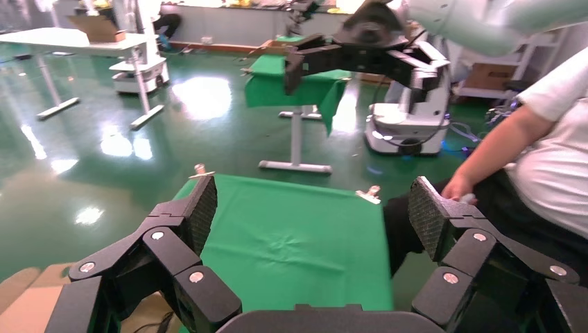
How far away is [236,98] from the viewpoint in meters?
3.595

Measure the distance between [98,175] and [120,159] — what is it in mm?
233

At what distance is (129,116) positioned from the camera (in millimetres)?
3120

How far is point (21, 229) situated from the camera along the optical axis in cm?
181.3

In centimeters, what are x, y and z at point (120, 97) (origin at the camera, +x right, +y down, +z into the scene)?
(-203.9, -84.9, 350.2)

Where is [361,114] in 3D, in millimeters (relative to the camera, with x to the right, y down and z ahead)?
(727, -601, 3282)

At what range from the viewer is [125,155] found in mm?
2532

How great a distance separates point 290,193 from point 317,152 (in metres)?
1.739

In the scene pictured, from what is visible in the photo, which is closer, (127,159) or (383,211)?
(383,211)

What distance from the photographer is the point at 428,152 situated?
2572 mm

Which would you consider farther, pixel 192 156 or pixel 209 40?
pixel 209 40

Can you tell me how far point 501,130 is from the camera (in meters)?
0.716

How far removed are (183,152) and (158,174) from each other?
34.4cm

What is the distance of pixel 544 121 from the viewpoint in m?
0.658

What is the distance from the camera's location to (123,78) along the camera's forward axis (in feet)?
11.869

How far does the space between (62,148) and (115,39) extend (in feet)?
3.420

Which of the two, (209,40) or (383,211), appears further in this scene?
(209,40)
